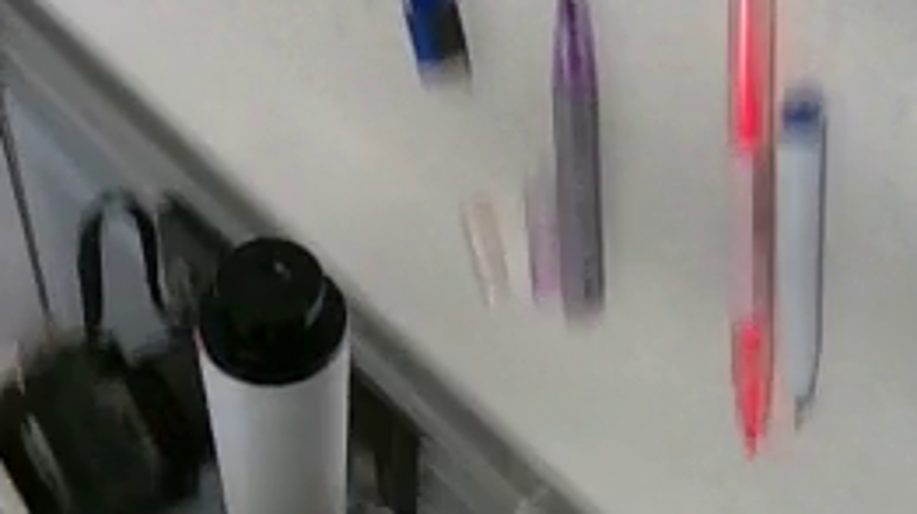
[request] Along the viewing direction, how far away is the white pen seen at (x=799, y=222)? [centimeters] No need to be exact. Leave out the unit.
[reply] 33
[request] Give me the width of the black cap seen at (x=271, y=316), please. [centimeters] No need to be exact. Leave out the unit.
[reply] 1
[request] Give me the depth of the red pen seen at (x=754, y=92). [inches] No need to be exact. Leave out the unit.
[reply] 13
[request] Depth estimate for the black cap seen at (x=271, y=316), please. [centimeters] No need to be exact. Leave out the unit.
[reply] 9
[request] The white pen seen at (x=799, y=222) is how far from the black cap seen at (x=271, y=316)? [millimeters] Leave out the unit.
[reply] 261
